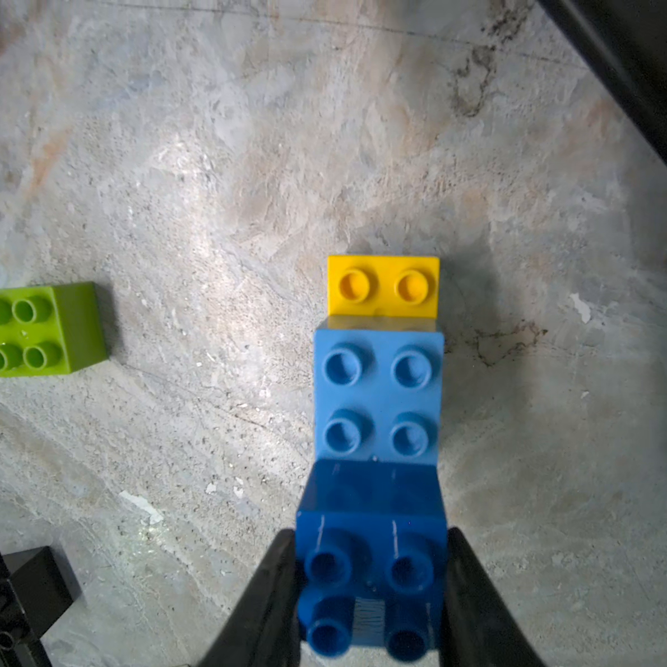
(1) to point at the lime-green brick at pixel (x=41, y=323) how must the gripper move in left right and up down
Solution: That's 0.124 m to the left and 0.026 m up.
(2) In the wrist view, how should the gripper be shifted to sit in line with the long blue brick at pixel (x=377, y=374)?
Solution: 0.003 m to the right and 0.035 m up to line up with the long blue brick at pixel (x=377, y=374).
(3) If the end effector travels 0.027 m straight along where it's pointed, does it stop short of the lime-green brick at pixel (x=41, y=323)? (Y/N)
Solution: Y
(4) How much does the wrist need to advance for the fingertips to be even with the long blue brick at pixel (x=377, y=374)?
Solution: Around 0.021 m to go.
